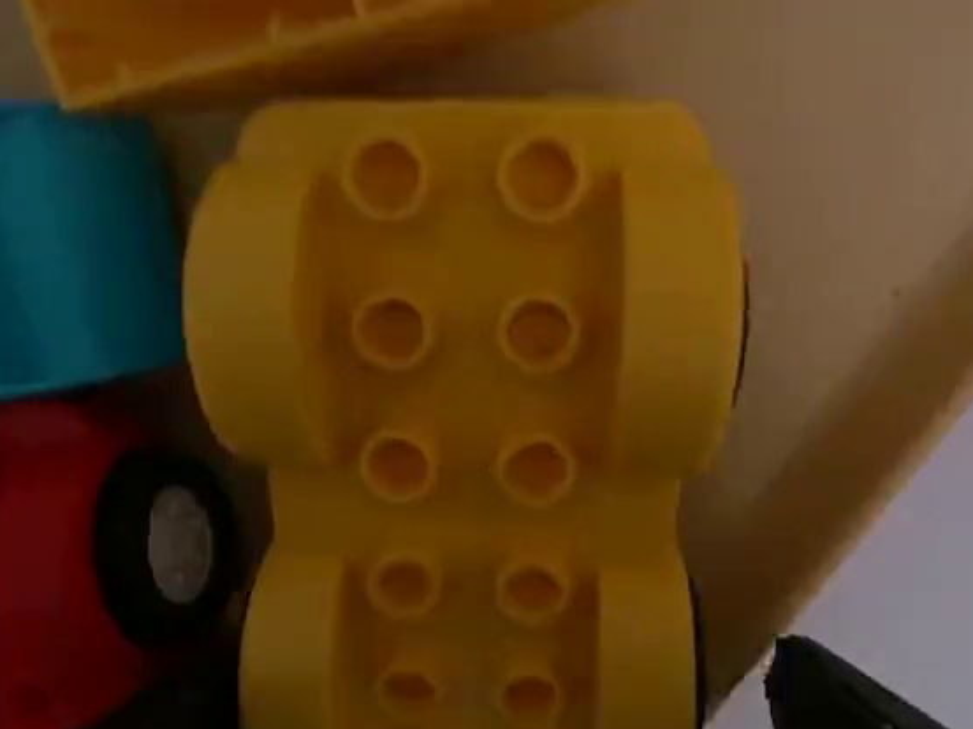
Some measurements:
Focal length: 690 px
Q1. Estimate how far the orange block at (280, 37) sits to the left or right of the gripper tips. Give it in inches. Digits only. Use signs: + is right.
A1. -0.9

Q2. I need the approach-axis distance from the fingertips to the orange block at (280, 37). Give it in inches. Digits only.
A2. 0.4

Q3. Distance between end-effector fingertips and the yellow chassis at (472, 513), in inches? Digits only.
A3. 1.1

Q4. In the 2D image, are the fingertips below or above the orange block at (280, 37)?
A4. below

